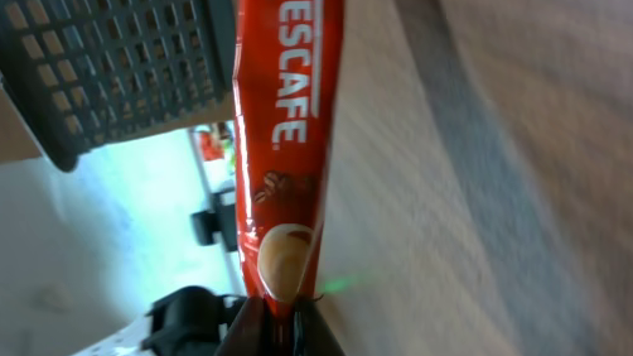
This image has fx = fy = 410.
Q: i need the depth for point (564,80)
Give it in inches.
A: 2.7 in
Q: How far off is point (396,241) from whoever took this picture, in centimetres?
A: 16.0 cm
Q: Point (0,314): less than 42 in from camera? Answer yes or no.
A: no
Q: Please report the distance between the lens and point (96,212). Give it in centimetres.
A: 264.8 cm
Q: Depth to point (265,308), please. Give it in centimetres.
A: 8.5 cm
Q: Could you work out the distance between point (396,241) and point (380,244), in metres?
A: 0.020 m
